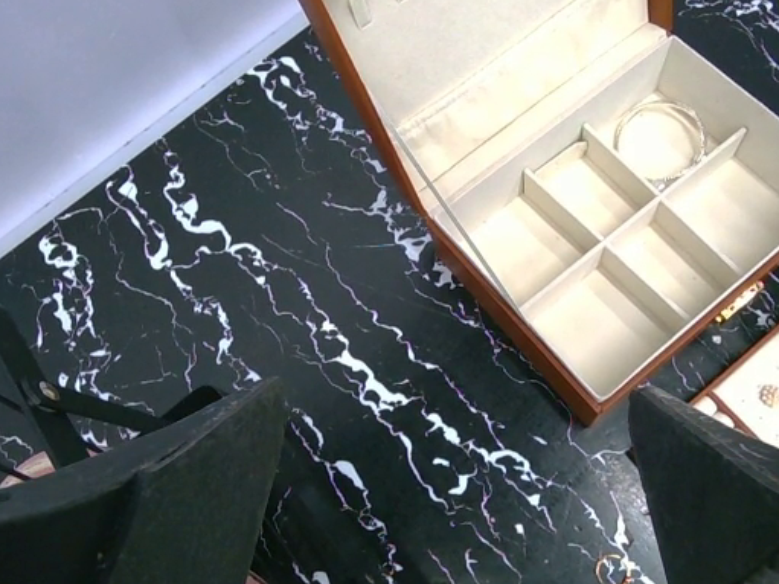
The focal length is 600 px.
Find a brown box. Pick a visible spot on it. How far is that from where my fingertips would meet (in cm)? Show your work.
Where the fingertips would meet: at (458, 400), depth ≈ 14.9 cm
Brown box: at (496, 69), depth ≈ 37.8 cm
Ahead = object depth - fingertip depth = 37.8 - 14.9 = 22.9 cm
Right of the fingertips ≈ 2.1 cm
Down from the fingertips ≈ -18.1 cm
Straight-line distance = √(ahead² + right² + down²) = √(22.9² + 2.1² + (-18.1)²) = 29.3 cm
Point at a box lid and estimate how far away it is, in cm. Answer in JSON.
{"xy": [448, 43], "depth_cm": 34.8}
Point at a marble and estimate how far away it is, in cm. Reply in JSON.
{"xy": [255, 249], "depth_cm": 47.4}
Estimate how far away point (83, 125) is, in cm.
49.5
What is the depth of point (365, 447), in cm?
41.7
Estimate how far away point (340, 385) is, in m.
0.432
